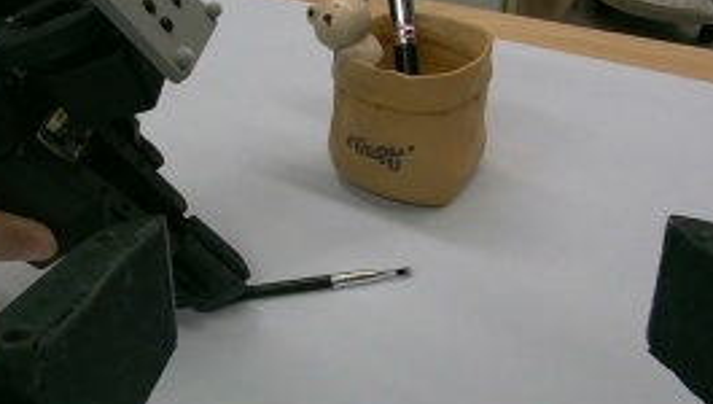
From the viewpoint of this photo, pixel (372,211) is 306 millimeters away.
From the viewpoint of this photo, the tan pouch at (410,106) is 265 millimeters away.
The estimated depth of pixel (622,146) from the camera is 334 millimeters.
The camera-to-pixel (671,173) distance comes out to 312 millimeters.
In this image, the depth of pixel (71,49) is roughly 173 millimeters.
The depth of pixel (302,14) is 517 millimeters.
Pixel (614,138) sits 341 millimeters from the camera.
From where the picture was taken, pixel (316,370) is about 234 millimeters away.
